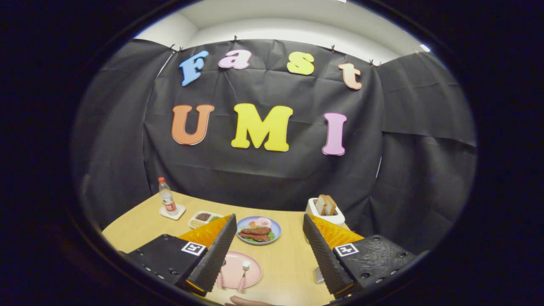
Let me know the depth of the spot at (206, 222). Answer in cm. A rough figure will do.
47
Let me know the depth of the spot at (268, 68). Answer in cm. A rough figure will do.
72
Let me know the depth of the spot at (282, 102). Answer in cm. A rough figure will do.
76
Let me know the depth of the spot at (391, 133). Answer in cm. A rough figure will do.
70
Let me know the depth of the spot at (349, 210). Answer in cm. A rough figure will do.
87
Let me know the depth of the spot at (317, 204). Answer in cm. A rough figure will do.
55
